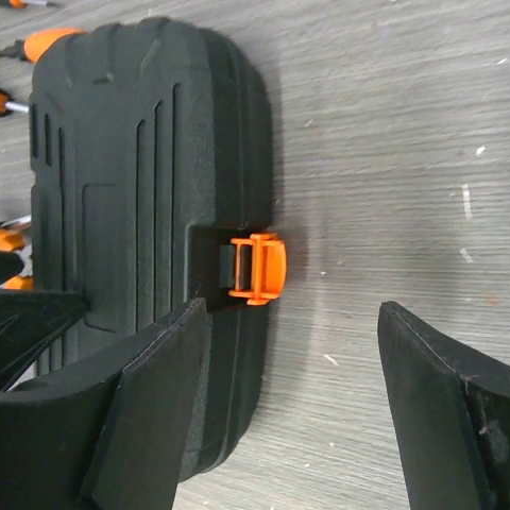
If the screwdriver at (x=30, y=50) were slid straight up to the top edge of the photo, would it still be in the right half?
No.

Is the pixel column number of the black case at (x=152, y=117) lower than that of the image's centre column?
Yes.

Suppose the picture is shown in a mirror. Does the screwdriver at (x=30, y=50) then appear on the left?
No.

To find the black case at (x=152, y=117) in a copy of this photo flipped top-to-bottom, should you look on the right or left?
Left.

